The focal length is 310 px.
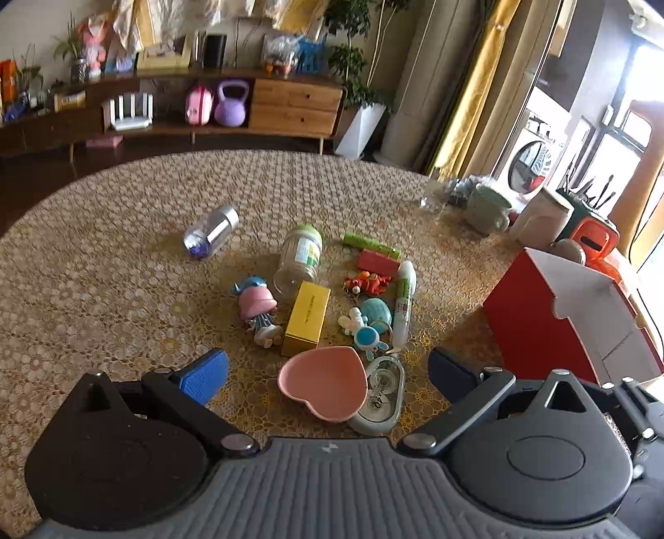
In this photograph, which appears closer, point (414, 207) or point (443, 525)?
point (443, 525)

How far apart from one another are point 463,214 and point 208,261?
0.51 meters

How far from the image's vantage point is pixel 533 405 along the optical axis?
63 millimetres

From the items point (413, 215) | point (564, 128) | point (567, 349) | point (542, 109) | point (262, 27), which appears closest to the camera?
point (567, 349)

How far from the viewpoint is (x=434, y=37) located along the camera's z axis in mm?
1332

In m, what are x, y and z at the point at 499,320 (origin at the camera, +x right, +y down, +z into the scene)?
(0.221, 0.058, 0.359)

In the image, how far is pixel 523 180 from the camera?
6.341ft

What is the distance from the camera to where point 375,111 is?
168.8 cm

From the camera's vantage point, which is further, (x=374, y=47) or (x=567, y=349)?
(x=374, y=47)

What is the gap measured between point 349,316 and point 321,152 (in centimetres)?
168.1

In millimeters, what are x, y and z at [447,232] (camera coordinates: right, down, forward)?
(212, -78, 528)

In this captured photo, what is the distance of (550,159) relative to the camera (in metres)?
1.86

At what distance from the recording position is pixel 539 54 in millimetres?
1105

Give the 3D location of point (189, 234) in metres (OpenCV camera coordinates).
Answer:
(-0.160, -0.047, 0.330)

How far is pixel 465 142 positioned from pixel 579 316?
1526mm

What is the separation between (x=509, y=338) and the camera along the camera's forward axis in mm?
334

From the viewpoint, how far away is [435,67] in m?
1.44

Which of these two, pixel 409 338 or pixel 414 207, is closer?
pixel 409 338

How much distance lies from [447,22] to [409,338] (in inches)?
73.16

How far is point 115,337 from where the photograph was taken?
0.793ft

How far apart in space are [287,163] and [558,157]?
2.46 metres

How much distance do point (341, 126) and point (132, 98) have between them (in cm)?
127.8

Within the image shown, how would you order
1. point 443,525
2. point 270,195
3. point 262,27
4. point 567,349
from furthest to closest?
point 262,27 > point 270,195 > point 567,349 > point 443,525
